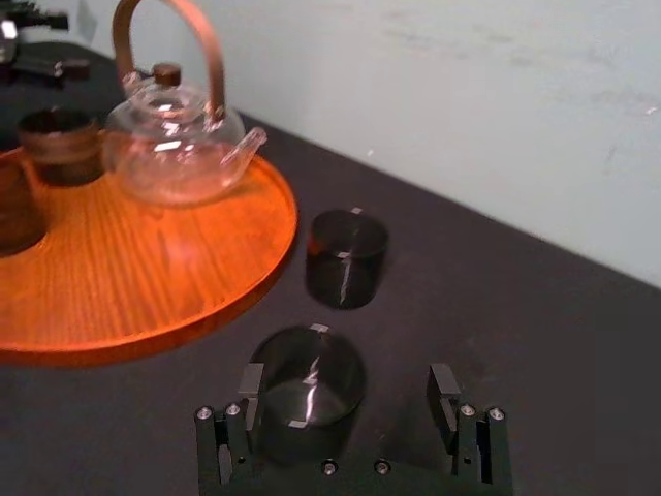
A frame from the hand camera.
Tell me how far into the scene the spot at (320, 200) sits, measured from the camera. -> 466 millimeters or so.
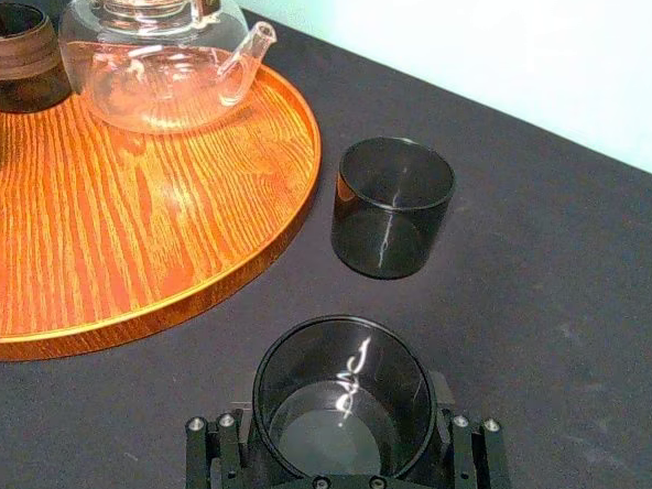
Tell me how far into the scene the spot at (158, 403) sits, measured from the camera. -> 203 millimeters or so.
